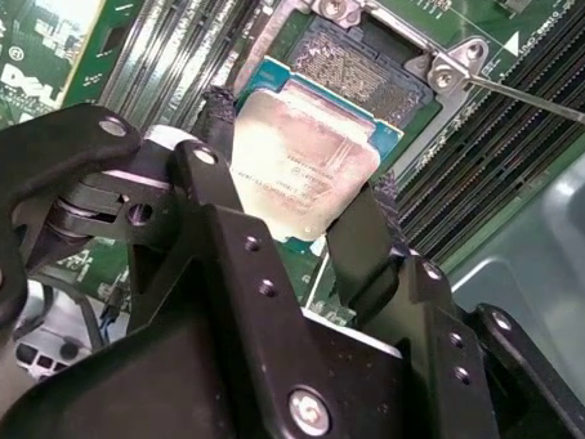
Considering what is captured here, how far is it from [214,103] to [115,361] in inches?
3.48

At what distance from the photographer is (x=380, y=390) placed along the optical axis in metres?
0.08

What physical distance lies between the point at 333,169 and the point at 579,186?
0.11 metres

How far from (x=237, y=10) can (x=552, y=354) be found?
0.16 metres

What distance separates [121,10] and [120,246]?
114 mm

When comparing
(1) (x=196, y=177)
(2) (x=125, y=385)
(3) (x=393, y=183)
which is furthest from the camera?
(3) (x=393, y=183)

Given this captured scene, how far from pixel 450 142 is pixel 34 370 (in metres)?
0.24

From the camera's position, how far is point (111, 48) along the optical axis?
16.2cm

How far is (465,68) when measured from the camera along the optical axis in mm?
178

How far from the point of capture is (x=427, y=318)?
10.0 centimetres

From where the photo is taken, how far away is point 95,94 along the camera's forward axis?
17.6 centimetres

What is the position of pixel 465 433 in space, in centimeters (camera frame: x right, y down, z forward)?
(2.5, 3.0, 7.6)

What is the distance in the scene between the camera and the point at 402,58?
179 mm

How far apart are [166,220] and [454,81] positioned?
121 millimetres

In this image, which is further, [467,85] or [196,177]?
[467,85]

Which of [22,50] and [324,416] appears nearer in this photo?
[324,416]

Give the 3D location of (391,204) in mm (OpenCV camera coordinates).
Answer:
(28, -5, 148)

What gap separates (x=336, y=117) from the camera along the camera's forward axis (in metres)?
0.14

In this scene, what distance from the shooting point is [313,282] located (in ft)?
0.79

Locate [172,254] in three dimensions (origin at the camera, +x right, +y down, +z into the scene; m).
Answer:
(-0.023, 0.007, 0.095)

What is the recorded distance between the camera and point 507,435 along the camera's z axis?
102mm

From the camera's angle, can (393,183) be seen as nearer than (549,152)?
Yes

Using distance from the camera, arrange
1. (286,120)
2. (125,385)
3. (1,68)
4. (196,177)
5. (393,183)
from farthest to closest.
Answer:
(1,68)
(393,183)
(286,120)
(196,177)
(125,385)
